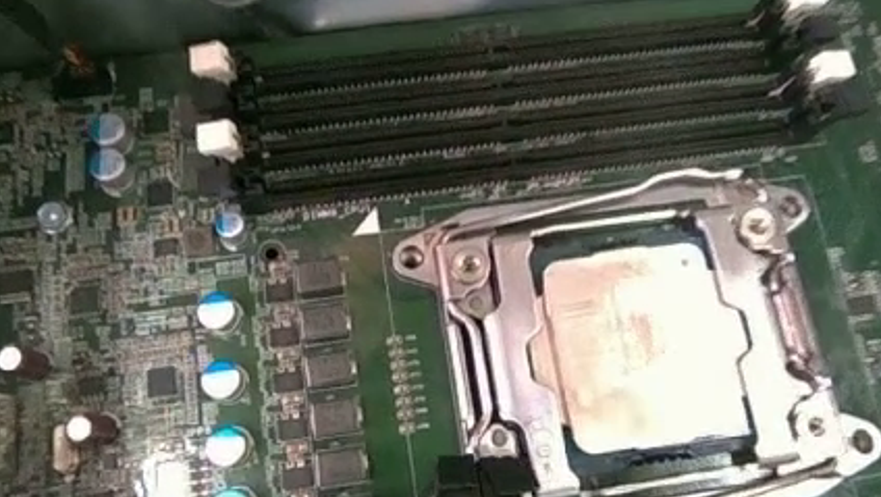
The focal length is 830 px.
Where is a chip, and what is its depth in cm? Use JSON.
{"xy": [337, 419], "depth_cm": 17.5}
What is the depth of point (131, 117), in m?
0.20
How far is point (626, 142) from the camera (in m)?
0.20
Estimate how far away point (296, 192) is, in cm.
19.6
